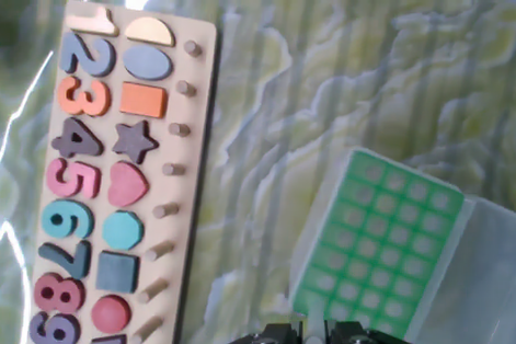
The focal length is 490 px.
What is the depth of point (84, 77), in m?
0.470
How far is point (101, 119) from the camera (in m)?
0.474
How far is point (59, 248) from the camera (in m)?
0.482
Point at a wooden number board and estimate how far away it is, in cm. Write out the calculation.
Pixel: (112, 187)
Edges: (42, 196), (192, 213)
Apparent size = sqrt((192 - 42)^2 + (213 - 196)^2) = 151 px
Actual size: about 14.5 cm
Depth = focal length * actual size / apparent size = 490 * 14.5 / 151 = 47.1 cm
